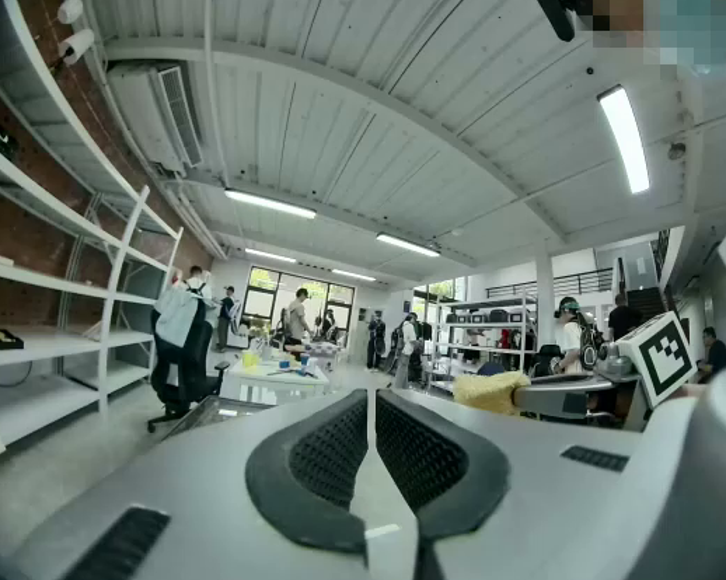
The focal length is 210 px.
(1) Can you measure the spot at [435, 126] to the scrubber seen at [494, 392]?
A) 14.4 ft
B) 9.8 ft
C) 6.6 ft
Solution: C)
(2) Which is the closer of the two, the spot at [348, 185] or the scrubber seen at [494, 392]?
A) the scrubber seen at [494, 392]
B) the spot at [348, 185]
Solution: A)
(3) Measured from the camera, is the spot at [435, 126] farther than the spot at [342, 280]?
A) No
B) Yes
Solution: A)
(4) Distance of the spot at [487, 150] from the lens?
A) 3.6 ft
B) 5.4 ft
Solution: B)
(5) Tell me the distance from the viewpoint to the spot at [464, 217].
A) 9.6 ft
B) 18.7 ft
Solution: A)
